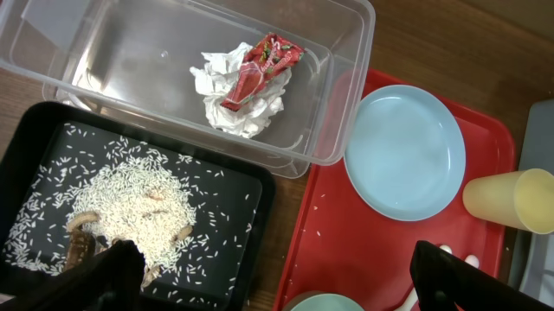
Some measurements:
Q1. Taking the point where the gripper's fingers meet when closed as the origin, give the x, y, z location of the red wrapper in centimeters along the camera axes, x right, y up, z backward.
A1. (-0.2, 15.9, -25.0)

